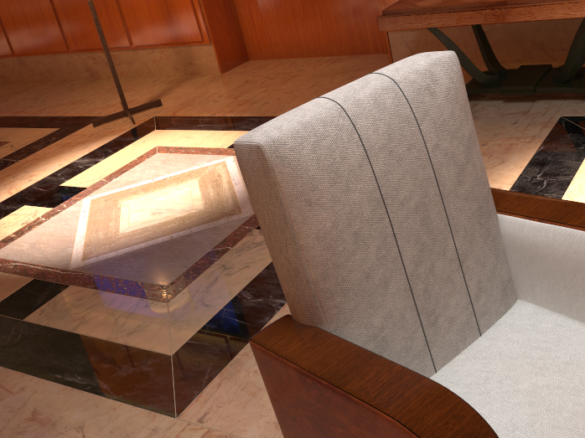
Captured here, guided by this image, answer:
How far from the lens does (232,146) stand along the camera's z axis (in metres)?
4.23

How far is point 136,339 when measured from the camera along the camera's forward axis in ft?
8.79

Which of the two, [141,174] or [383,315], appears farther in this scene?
[141,174]

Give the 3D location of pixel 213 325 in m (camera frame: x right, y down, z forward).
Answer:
(-0.27, 0.37, 2.64)

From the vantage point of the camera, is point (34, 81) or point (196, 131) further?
point (34, 81)

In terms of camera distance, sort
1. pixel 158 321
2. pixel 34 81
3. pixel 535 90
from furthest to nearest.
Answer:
pixel 34 81
pixel 535 90
pixel 158 321

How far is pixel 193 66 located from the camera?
5944mm

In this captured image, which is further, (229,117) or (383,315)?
(229,117)

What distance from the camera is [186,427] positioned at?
220 centimetres

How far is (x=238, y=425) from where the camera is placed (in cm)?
215

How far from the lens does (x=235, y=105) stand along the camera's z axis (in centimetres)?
495

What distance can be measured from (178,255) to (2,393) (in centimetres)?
87

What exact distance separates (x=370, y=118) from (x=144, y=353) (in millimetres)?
1474

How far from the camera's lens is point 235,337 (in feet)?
8.32

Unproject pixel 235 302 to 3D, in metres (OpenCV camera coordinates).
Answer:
(-0.20, 0.30, 2.73)

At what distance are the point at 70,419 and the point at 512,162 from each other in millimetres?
2031

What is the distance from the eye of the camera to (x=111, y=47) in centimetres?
629

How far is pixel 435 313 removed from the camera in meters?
1.55

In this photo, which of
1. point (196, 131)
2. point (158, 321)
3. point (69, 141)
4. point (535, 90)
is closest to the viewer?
point (158, 321)

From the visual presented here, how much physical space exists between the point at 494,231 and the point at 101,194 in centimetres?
280

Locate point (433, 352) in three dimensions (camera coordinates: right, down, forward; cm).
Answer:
(29, 28, 156)

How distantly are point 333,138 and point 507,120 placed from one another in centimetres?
250

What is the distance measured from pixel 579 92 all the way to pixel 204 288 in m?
2.09
